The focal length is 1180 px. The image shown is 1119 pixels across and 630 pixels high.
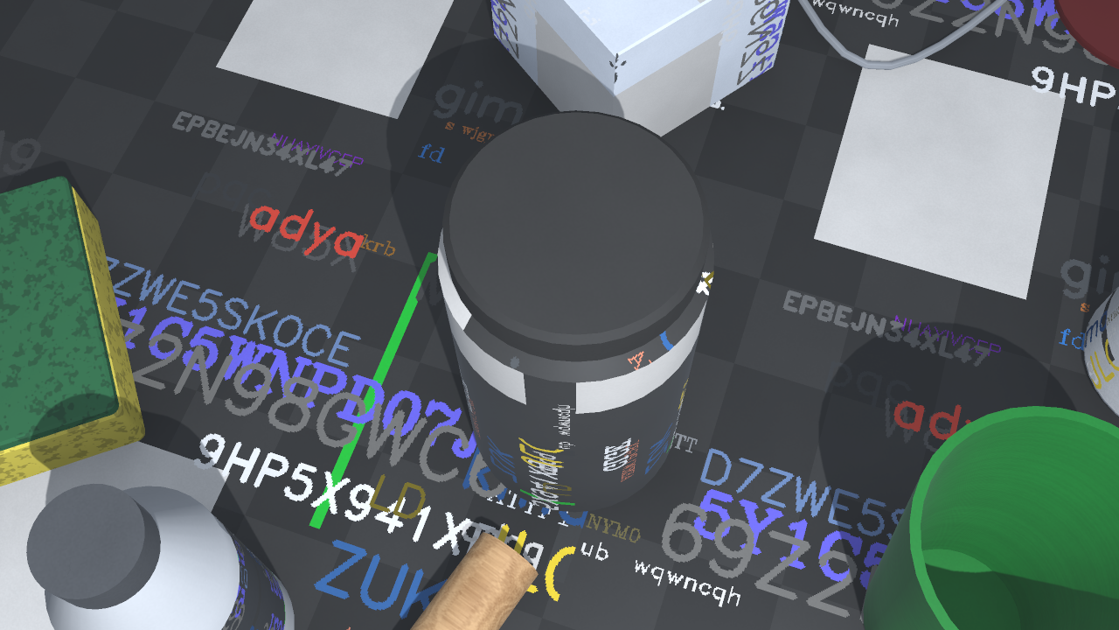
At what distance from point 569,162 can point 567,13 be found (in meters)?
0.143

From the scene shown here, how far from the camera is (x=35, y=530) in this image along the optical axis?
0.995 ft

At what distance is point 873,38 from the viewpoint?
0.526 m

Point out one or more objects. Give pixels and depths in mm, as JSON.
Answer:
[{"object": "jar", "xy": [575, 302], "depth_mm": 302}]

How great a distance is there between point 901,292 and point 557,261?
0.216 metres

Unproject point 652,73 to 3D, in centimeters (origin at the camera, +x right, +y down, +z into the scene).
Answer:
(3.6, -9.3, 45.5)

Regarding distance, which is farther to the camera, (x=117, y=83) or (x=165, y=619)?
(x=117, y=83)

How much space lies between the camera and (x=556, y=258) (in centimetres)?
30.7

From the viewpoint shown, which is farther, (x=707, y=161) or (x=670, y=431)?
(x=707, y=161)

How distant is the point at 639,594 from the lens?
42.3 cm

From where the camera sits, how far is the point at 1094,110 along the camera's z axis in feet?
1.668

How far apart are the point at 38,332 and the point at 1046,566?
1.187 ft

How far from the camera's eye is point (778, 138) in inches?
19.83

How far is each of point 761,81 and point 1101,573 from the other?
9.83 inches

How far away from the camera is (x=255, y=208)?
491mm

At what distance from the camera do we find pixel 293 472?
443 millimetres

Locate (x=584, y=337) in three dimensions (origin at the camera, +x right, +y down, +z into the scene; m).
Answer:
(0.006, 0.006, 0.298)
